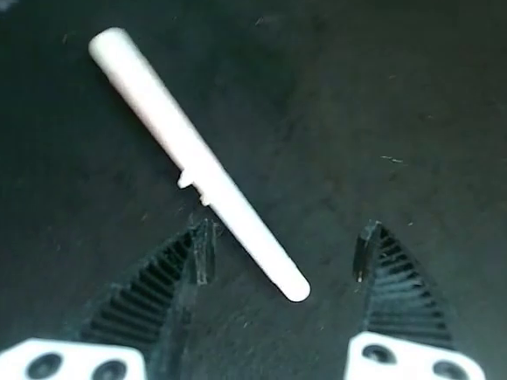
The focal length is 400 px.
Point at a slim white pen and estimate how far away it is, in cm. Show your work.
Position in the image: (191, 157)
Edge pixels: (98, 34), (292, 300)
Size in pixels = sqrt((292 - 98)**2 + (300 - 34)**2) = 329 px
True size ~ 15.3 cm
Distance = focal length * true size / size in pixels = 400 * 15.3 / 329 = 18.6 cm
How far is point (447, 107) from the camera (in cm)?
23.1
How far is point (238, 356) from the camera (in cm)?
19.5
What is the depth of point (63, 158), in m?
0.170
